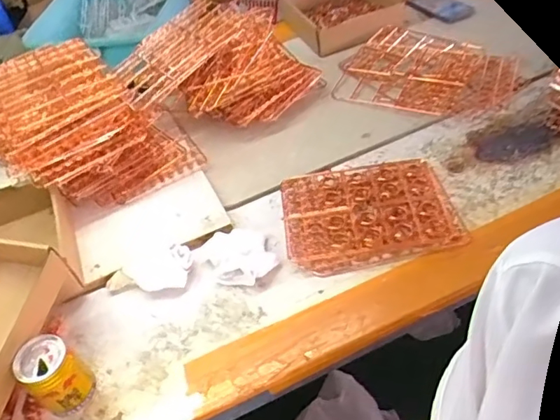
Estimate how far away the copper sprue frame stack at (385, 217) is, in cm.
80.0
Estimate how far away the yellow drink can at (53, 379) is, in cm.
63.4
